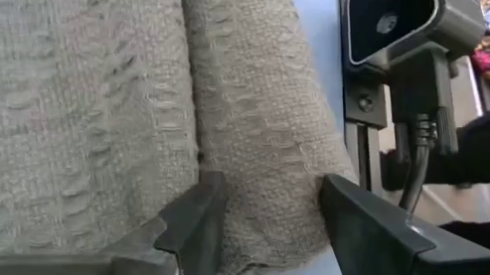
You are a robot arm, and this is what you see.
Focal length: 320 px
Question: How far the fingers are from the towel at x=268, y=220? Reply in plain English.
Answer: I estimate 0.4 inches.

